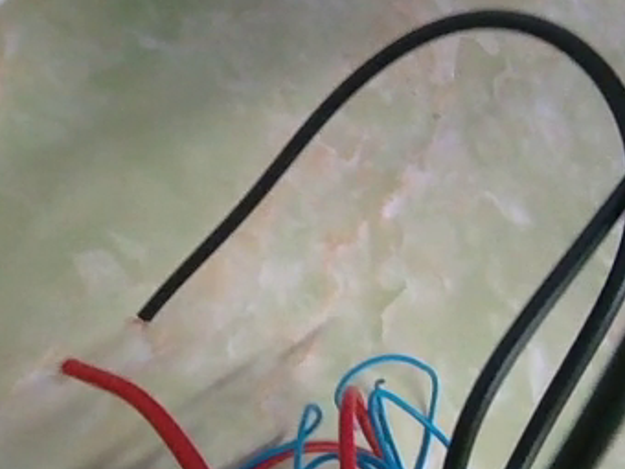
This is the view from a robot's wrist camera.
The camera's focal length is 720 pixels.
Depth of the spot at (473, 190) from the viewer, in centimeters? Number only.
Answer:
32.0
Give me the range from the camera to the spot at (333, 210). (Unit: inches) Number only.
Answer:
10.5
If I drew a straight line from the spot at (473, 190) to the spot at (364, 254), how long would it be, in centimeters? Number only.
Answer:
7.6
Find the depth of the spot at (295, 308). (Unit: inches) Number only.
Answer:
9.5
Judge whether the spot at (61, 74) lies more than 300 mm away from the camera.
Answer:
no
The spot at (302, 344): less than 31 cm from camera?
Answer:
yes
